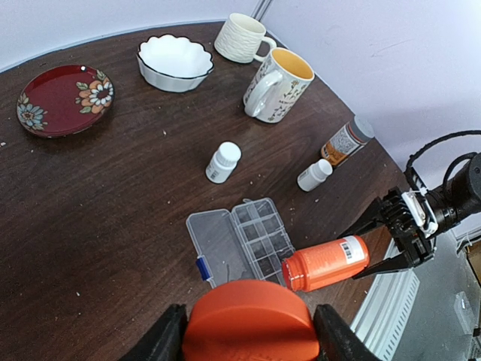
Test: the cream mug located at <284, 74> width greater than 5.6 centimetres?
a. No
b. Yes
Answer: b
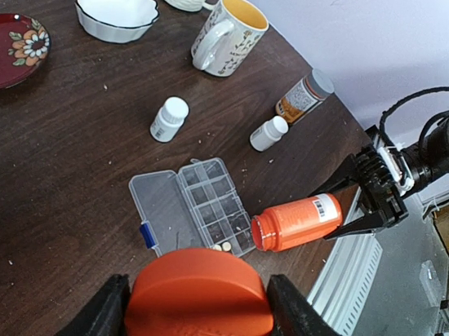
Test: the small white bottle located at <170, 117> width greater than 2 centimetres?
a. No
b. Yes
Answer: b
